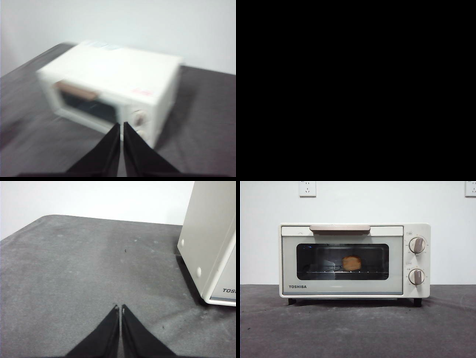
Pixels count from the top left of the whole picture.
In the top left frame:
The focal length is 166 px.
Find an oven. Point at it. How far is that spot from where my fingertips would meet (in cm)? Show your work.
Where the fingertips would meet: pixel (122, 127), depth ≈ 12.3 cm
Oven: pixel (114, 92), depth ≈ 38.7 cm
Forward = object depth - fingertip depth = 38.7 - 12.3 = 26.4 cm
Right of the fingertips ≈ -1.6 cm
Down from the fingertips ≈ -1.9 cm
Total distance = √(forward² + right² + down²) = √(26.4² + (-1.6)² + (-1.9)²) = 26.5 cm
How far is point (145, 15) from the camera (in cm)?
72.8
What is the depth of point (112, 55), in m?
0.513
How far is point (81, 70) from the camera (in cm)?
46.8
